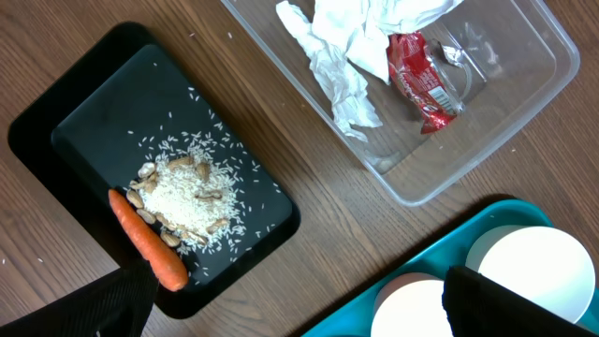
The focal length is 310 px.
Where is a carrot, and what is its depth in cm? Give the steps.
Location: (169, 271)
Opposite edges: (114, 190), (181, 288)
Span in pixels = sqrt((181 - 114)^2 + (288 - 190)^2) = 119 px
Actual span ≈ 13.1 cm
Distance from the camera = focal length * actual span / span in pixels = 310 * 13.1 / 119 = 34.1 cm
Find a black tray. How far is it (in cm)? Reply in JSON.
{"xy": [115, 95], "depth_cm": 33.0}
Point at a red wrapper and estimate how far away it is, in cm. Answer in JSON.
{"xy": [415, 78], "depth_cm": 31.5}
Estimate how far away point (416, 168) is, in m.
0.342
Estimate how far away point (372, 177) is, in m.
0.344
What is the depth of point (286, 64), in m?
0.328
